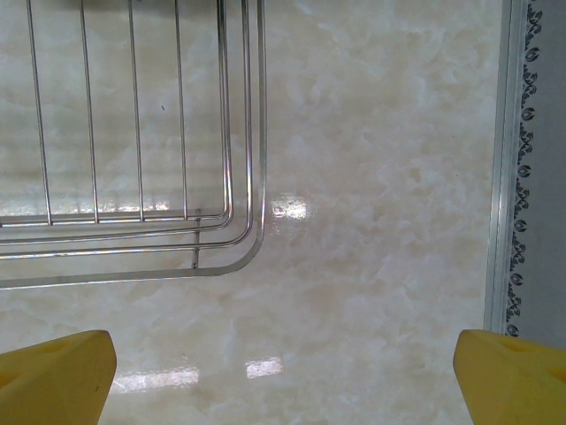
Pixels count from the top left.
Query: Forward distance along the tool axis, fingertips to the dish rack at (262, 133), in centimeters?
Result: 20.9 centimeters.
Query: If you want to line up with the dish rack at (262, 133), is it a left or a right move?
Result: Left.
